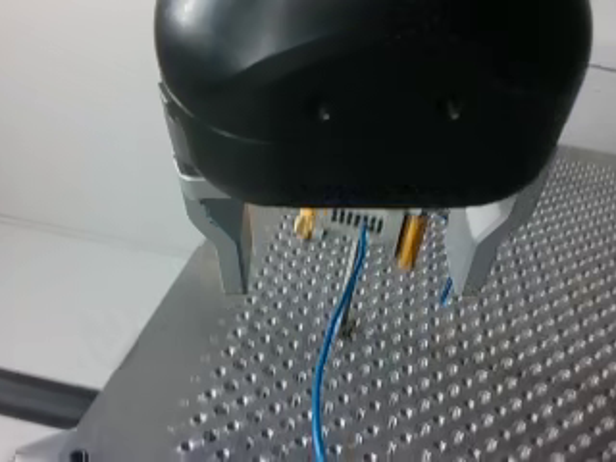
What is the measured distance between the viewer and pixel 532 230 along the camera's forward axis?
0.609 meters

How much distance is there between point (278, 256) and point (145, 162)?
1163 millimetres

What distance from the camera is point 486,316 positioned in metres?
0.468

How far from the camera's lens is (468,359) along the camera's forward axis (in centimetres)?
41.8

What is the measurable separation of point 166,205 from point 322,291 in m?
1.237

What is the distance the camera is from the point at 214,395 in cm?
36.0

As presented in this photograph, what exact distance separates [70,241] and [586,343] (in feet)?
5.096

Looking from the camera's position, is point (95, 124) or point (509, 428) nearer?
point (509, 428)

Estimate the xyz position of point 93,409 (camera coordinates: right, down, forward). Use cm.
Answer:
(-12.4, 10.3, 33.7)

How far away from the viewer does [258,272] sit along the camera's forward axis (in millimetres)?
479

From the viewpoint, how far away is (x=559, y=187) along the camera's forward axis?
71.8 cm

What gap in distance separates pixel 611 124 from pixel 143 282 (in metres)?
1.208

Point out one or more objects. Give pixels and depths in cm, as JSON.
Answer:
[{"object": "white wall", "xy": [37, 116], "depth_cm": 154.5}]

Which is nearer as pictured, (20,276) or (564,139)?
(564,139)

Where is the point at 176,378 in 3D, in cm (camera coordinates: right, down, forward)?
(-8.3, 9.3, 36.6)

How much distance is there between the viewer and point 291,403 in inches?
14.36

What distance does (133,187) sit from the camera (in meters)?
1.618

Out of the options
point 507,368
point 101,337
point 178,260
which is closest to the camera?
point 507,368
